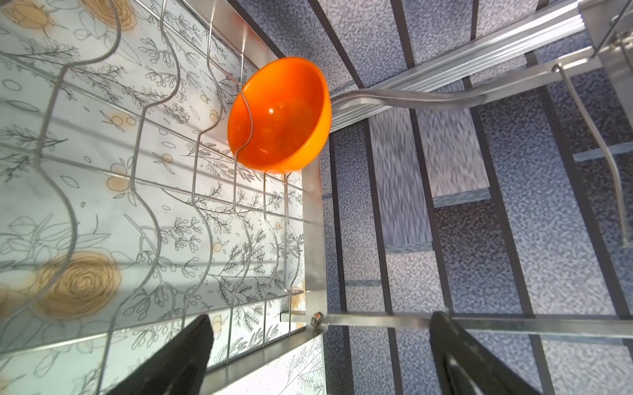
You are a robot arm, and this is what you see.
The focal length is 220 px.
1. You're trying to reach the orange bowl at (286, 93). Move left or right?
left
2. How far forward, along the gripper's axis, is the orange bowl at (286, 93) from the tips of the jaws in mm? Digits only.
201
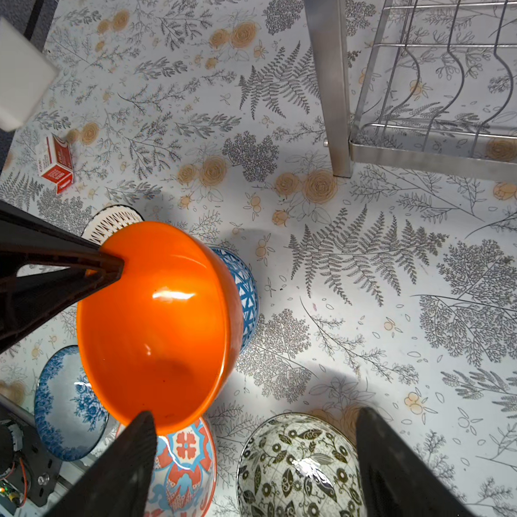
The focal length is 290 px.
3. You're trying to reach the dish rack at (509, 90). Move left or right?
right
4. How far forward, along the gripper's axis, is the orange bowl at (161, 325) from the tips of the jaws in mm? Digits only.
99
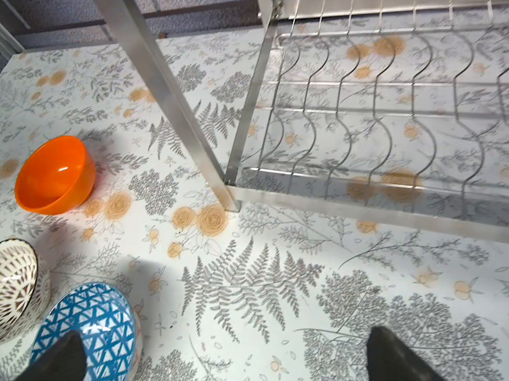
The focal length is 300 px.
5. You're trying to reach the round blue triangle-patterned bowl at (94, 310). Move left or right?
left
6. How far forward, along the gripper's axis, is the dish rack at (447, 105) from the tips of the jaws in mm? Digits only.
296
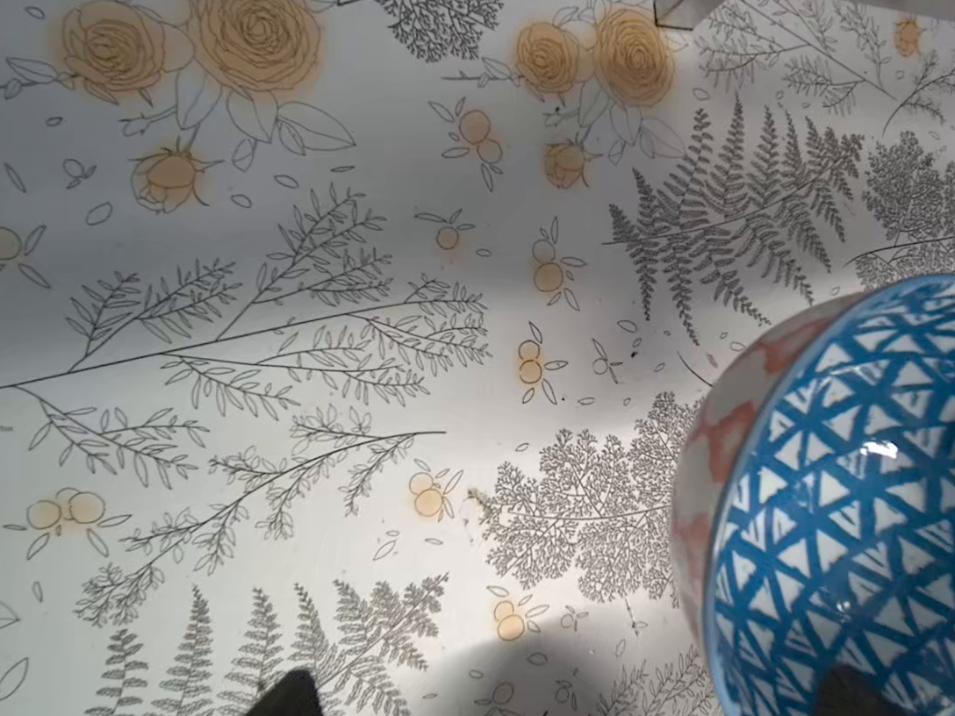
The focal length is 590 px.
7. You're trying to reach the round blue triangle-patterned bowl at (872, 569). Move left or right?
right
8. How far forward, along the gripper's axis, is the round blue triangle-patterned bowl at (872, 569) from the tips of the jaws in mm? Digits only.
70
